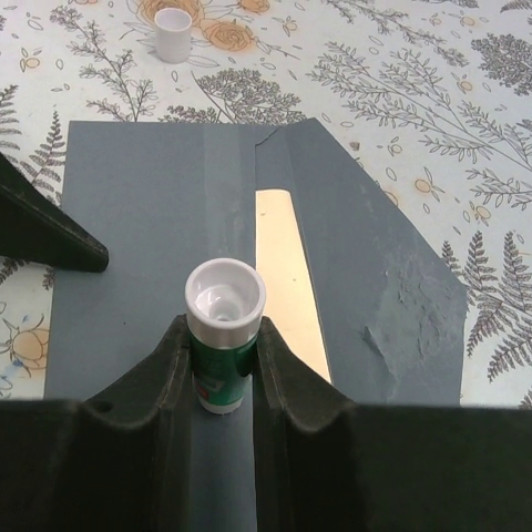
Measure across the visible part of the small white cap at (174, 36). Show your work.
Physical size ≈ 1.9 cm
Endpoints: (155, 36), (190, 36)
Apparent size = 190 - 155 = 35 px
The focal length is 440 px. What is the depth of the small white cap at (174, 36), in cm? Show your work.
Depth = focal length * physical size / apparent size = 440 * 1.9 / 35 = 23.9 cm
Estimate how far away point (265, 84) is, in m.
0.249
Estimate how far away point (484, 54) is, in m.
0.290
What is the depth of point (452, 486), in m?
0.030
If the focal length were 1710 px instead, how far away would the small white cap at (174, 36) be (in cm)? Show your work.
Depth = focal length * physical size / apparent size = 1710 * 1.9 / 35 = 92.8 cm
